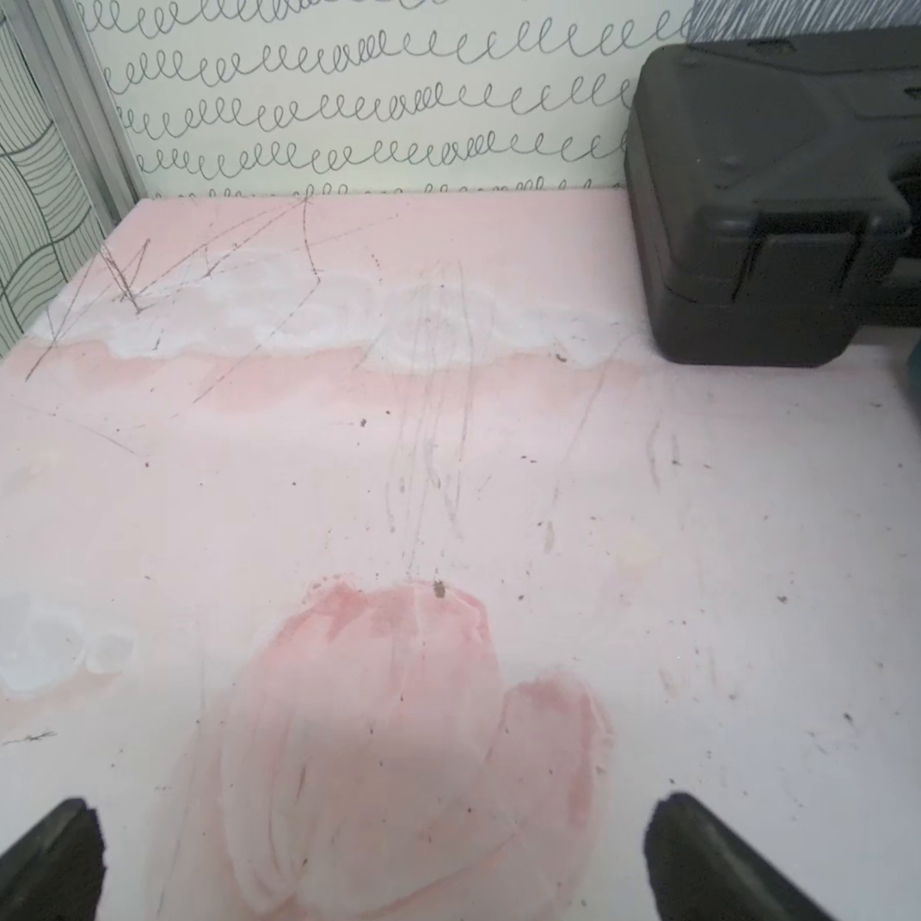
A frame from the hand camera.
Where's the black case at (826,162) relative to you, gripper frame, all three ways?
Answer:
16.5cm right; 9.6cm up; 17.8cm forward.
